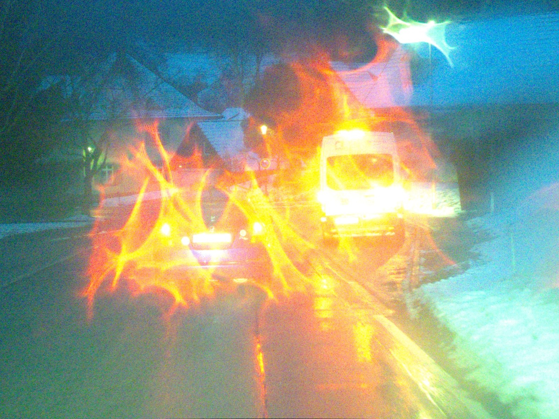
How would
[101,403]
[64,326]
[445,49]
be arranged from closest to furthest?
[101,403] < [64,326] < [445,49]

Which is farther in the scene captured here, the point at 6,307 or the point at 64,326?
the point at 6,307

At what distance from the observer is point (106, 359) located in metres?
10.9

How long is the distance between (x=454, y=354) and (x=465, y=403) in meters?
2.07

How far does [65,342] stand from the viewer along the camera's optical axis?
12.8 meters

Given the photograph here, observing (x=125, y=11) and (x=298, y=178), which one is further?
(x=298, y=178)

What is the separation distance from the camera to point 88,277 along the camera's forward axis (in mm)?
20693

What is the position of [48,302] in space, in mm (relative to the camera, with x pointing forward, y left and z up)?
(17151, 3322, -1326)

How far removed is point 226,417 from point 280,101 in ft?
208

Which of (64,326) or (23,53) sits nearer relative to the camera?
(64,326)

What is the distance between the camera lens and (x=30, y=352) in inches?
468

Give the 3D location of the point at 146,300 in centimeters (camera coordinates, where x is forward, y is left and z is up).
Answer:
(1635, 182, -124)

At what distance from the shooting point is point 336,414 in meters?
8.15

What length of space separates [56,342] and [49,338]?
38 centimetres

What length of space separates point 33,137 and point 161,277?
2976cm

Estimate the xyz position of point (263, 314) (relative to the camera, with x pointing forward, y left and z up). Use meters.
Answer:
(16.27, 0.21, -1.42)

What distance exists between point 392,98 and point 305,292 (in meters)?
56.4

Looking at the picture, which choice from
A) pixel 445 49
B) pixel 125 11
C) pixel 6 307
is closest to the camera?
pixel 6 307

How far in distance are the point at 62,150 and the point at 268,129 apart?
23.6 metres

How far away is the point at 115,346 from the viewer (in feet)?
38.4

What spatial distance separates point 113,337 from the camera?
1253 cm

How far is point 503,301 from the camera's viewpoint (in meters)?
12.2

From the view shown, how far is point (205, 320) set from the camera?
13.9 metres
